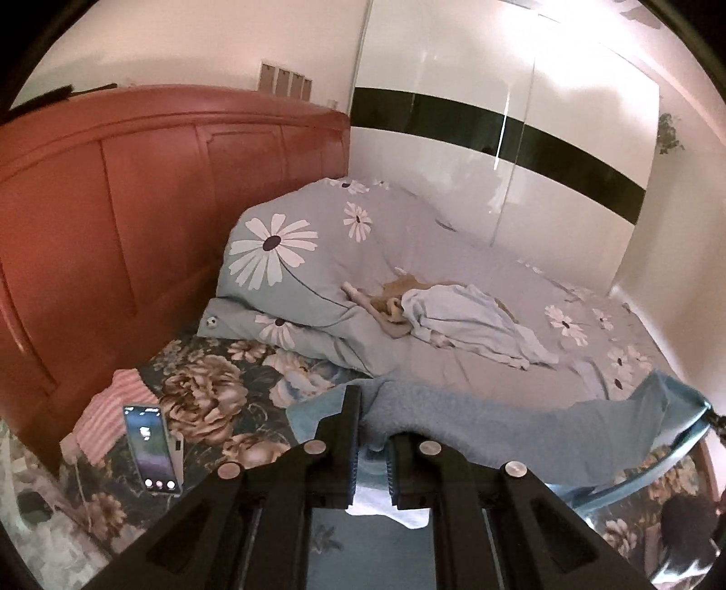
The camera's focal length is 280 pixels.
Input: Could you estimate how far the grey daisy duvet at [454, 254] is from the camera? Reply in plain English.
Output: The grey daisy duvet at [454, 254] is at a depth of 106.0 centimeters.
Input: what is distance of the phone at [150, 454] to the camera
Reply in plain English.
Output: From the viewpoint of this photo, the phone at [150, 454] is 30.1 centimeters away.
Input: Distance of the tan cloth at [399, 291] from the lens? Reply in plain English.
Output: The tan cloth at [399, 291] is at a depth of 74.0 centimeters.
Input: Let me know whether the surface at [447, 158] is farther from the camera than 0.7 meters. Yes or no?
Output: Yes
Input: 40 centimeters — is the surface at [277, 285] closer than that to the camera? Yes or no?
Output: No
